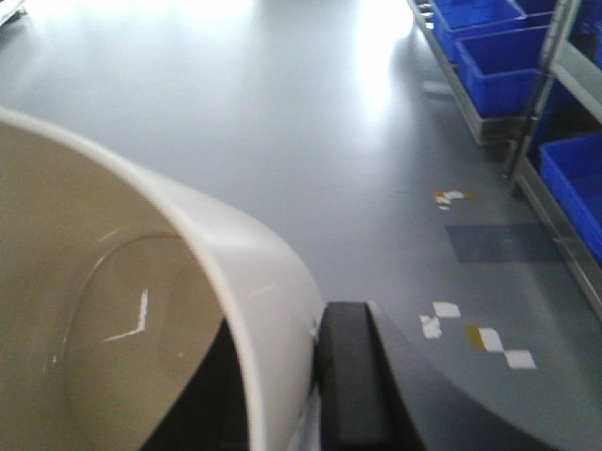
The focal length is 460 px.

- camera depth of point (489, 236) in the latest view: 1.53 meters
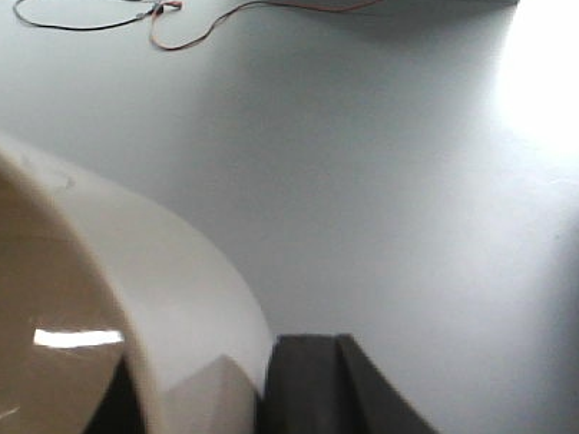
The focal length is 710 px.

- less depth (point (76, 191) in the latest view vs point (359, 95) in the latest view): point (76, 191) in the latest view
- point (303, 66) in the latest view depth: 2.03 meters
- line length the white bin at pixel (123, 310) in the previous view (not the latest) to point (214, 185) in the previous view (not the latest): 1.58 meters
